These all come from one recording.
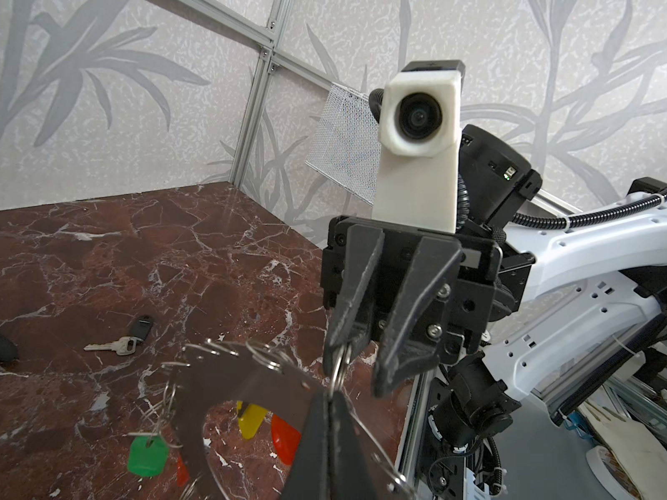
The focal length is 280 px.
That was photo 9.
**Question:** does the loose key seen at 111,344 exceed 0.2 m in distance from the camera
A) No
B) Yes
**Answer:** B) Yes

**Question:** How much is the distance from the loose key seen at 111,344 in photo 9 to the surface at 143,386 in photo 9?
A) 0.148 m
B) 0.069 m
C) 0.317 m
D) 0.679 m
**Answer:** B) 0.069 m

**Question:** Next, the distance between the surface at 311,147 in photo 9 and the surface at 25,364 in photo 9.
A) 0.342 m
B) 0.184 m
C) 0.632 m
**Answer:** C) 0.632 m

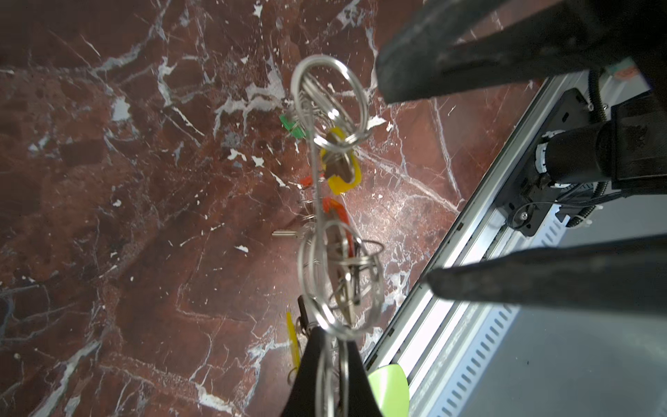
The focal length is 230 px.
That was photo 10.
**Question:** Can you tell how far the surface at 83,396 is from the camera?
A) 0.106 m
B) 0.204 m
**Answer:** B) 0.204 m

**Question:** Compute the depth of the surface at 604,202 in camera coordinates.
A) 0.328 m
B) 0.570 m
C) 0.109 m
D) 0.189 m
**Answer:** A) 0.328 m

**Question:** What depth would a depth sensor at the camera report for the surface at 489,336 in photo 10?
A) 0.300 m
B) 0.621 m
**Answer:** A) 0.300 m

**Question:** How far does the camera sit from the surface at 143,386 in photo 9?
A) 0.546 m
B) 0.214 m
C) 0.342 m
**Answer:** C) 0.342 m

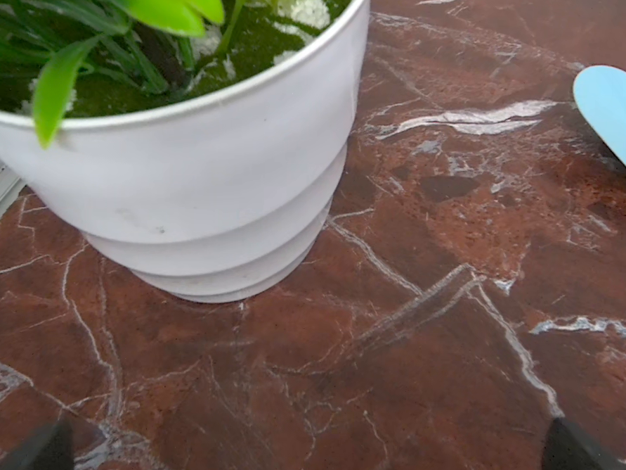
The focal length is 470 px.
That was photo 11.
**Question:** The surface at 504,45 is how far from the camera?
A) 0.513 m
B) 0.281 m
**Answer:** B) 0.281 m

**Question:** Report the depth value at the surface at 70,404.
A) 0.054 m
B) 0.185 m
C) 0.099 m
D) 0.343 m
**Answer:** B) 0.185 m

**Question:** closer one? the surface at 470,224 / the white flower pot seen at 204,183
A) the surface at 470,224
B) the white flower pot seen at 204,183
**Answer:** B) the white flower pot seen at 204,183

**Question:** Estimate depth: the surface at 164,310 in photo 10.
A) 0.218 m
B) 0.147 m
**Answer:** A) 0.218 m

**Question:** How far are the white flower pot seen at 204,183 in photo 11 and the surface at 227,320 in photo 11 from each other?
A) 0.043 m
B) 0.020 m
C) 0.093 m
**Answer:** C) 0.093 m

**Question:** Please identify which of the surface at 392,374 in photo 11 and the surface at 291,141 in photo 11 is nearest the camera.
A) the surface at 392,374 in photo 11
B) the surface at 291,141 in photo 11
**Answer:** B) the surface at 291,141 in photo 11

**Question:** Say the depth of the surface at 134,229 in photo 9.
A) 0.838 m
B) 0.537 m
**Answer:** B) 0.537 m

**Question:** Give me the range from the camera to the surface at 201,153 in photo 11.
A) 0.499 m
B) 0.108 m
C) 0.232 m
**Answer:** B) 0.108 m

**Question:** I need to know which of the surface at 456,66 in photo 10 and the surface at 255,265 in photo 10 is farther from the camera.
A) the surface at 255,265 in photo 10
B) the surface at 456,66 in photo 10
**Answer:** A) the surface at 255,265 in photo 10

